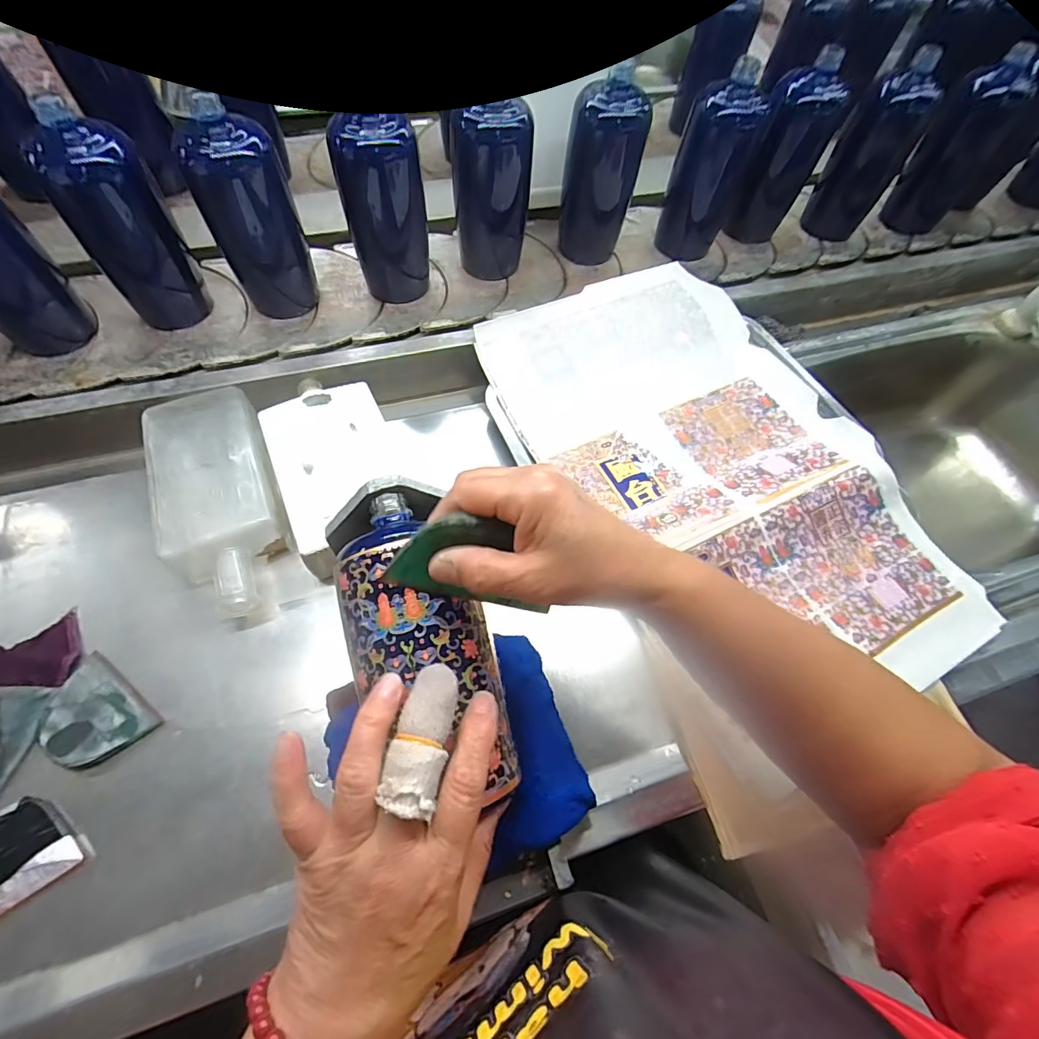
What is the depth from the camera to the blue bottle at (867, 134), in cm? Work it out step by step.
Opposite edges: (936, 44), (816, 237)
True span parallel to the image plane ≈ 29.2 cm
Span in the image = √((936 − 816)² + (237 − 44)²) = 227 px
Focal length ≈ 480 px
Depth = focal length × true span ÷ span in the image = 480 × 29.2 ÷ 227 = 61.7 cm
